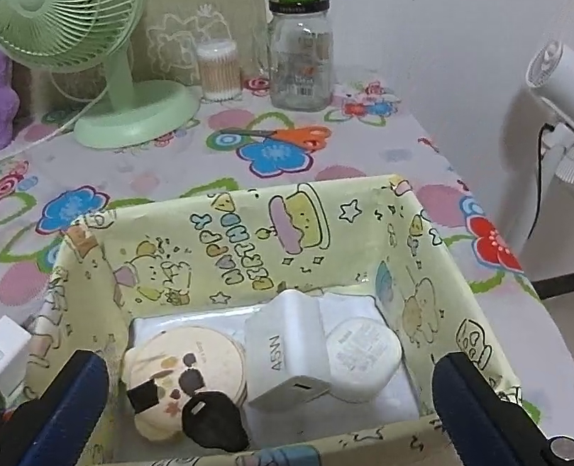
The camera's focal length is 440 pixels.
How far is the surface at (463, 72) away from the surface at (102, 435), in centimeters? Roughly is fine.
Approximately 72 centimeters.

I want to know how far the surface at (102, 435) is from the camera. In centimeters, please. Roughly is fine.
Approximately 20 centimeters.

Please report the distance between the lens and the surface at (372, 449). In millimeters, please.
Approximately 131 millimeters.

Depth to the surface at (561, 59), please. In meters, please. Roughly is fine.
Approximately 0.50 meters.

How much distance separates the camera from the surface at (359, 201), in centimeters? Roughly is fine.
Approximately 25 centimeters.

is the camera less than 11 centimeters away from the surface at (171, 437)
Nope.

